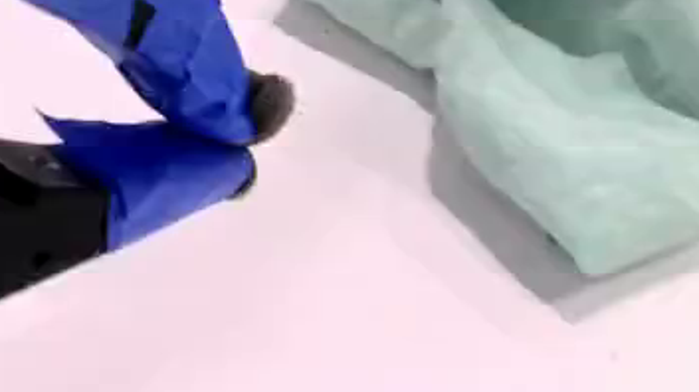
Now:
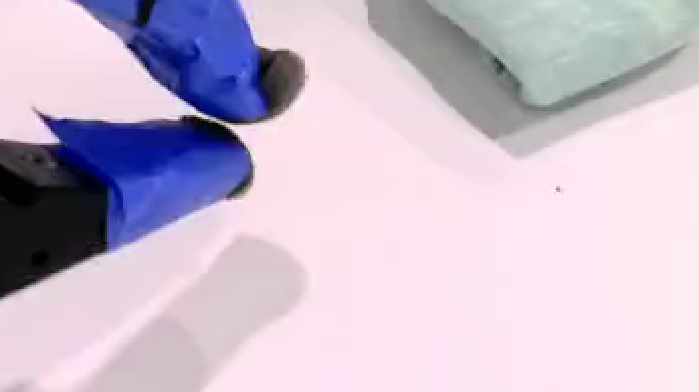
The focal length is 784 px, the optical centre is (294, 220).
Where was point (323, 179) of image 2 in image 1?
[390, 338]
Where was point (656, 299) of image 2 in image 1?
out of view
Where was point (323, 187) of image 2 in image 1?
[390, 345]
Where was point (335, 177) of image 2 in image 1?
[401, 336]
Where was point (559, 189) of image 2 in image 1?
[613, 356]
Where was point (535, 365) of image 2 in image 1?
out of view
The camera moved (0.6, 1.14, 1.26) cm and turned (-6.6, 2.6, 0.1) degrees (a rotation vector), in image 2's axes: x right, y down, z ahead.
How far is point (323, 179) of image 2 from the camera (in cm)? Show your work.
Same point in image 1: (390, 338)
Lens distortion: small
Without the rotation = (390, 338) rotated by (6.6, -2.6, -0.1) degrees = (353, 246)
Shift in y = 246 - 179 = 67 px
Pixels from centre = 246 - 220 = 26 px
Depth = (focal length * move down - pixels from centre * move ahead) / shift = (784 * 1.14 - 26 * 1.26) / 67 = (893.76 - 32.76) / 67 = 861 / 67 = 12.9 cm
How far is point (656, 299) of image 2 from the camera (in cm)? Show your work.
Same point in image 1: out of view, so can't triangulate
Depth by eye: about 9.7 cm
